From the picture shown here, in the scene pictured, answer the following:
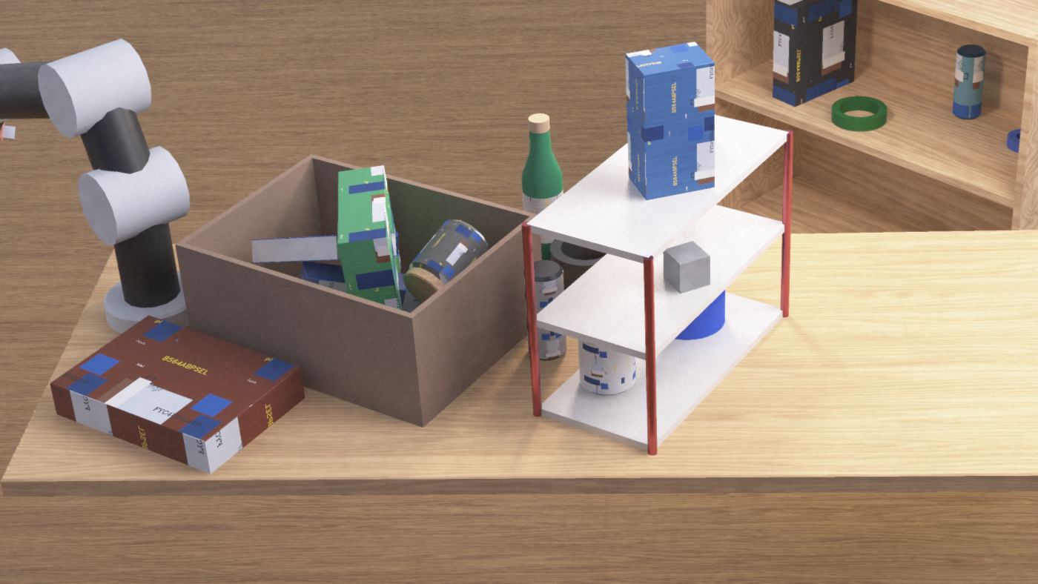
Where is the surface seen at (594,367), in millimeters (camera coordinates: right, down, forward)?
(98, 98, 2445)

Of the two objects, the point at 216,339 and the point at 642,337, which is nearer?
the point at 642,337

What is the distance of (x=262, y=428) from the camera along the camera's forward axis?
2.456 m

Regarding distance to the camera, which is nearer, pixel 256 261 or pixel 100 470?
pixel 100 470

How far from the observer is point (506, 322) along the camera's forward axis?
256.7cm

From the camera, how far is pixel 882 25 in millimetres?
3686

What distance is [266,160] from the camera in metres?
4.918

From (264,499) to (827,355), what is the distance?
1492mm

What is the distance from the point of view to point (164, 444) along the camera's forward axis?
2411mm

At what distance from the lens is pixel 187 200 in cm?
262.6

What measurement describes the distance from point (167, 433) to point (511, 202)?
2.327 meters

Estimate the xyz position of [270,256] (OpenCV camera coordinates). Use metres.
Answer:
(-0.343, -0.050, 2.584)

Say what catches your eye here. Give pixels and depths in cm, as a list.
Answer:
- jar [444,259]: 252.5 cm

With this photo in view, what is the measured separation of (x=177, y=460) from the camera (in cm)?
241.3

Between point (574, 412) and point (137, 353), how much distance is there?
606 millimetres

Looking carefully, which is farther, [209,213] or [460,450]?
[209,213]

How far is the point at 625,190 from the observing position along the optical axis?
7.778 feet

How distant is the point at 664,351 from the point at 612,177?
285mm
